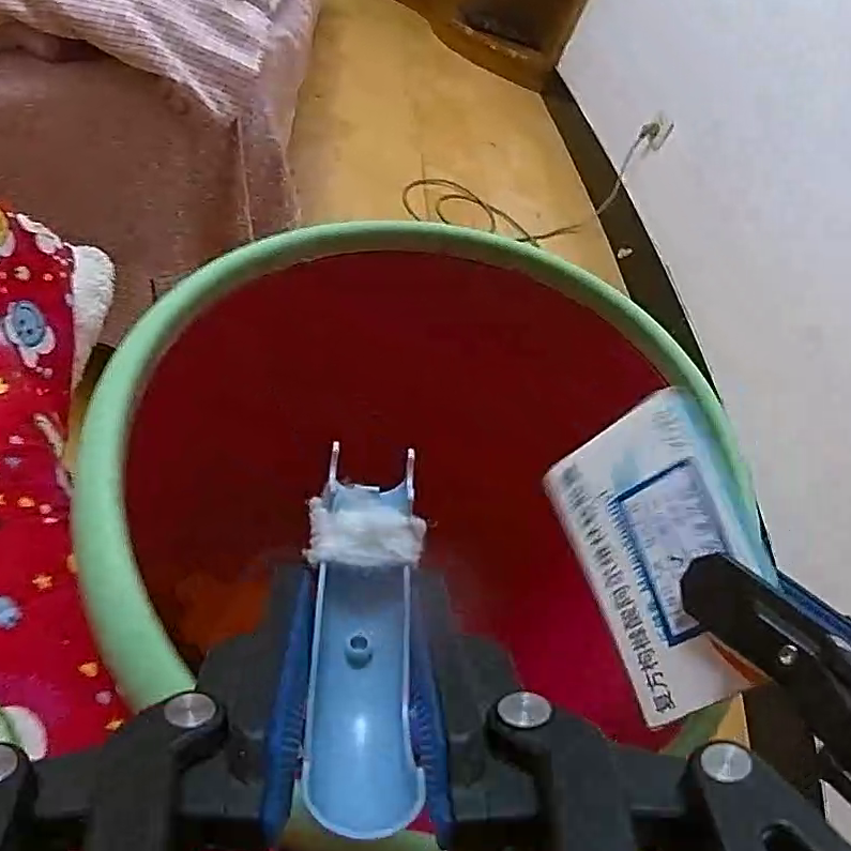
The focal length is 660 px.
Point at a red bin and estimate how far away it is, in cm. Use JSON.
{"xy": [165, 352], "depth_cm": 20.2}
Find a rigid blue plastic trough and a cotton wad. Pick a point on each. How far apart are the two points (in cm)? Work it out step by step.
Rigid blue plastic trough: pixel (363, 673), depth ≈ 10.4 cm
Cotton wad: pixel (368, 536), depth ≈ 11.9 cm
Offset across the image ≈ 2.1 cm
Depth offset = 11.9 - 10.4 = 1.5 cm
Total distance = √(offset across the image² + depth offset²) = √(2.1² + 1.5²) = 2.6 cm
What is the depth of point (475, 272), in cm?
28.0
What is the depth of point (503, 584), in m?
0.38
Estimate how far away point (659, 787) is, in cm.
6.6
